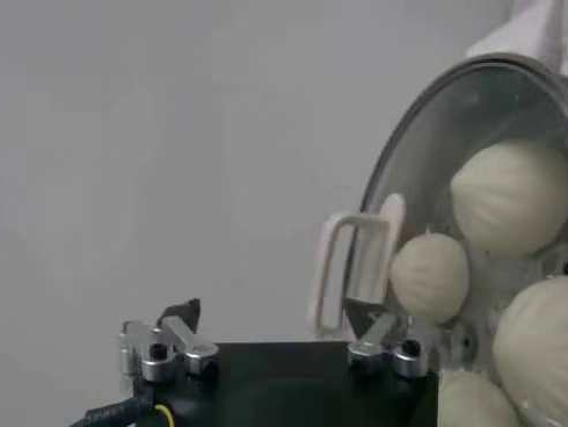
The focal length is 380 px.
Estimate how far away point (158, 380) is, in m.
0.149
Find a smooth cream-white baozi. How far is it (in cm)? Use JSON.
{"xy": [514, 197], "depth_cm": 22.9}
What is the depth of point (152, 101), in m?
0.550
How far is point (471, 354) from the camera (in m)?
0.289
